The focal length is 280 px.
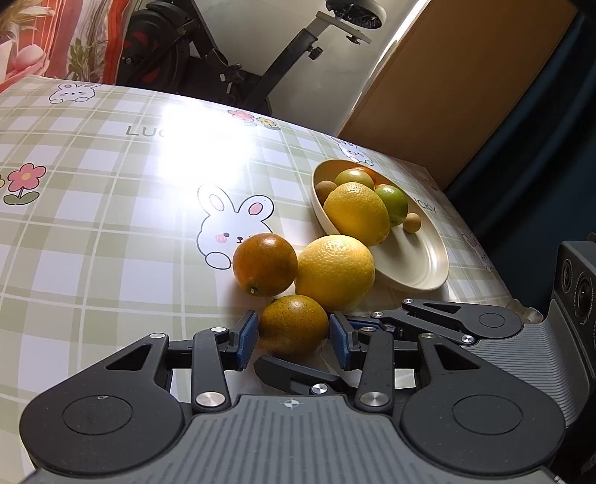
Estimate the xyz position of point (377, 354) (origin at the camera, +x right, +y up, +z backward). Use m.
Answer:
(0.028, -0.034, -0.083)

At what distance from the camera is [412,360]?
9.1 centimetres

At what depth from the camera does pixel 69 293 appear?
127 mm

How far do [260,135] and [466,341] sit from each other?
0.324m

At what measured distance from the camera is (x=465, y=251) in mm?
413

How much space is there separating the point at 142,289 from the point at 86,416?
12.1cm

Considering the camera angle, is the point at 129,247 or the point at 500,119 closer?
the point at 129,247

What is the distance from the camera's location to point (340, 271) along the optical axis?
0.174m

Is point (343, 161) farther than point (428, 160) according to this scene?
No

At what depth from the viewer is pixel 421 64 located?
1.498 ft

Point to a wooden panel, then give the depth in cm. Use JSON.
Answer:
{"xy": [446, 85], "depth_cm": 47.2}

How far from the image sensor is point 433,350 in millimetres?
81

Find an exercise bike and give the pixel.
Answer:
(230, 63)

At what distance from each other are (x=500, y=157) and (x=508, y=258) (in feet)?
0.815

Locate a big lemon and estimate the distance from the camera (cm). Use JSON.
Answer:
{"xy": [335, 272], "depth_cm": 17.3}

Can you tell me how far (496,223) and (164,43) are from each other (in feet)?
3.890

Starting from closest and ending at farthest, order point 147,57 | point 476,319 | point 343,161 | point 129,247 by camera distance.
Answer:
1. point 476,319
2. point 129,247
3. point 343,161
4. point 147,57

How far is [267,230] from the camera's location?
0.773 feet

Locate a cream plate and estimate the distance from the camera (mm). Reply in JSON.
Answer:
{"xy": [421, 260], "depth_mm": 308}

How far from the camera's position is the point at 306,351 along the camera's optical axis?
143mm

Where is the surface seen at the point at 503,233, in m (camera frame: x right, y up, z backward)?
(0.471, 0.038, -0.491)
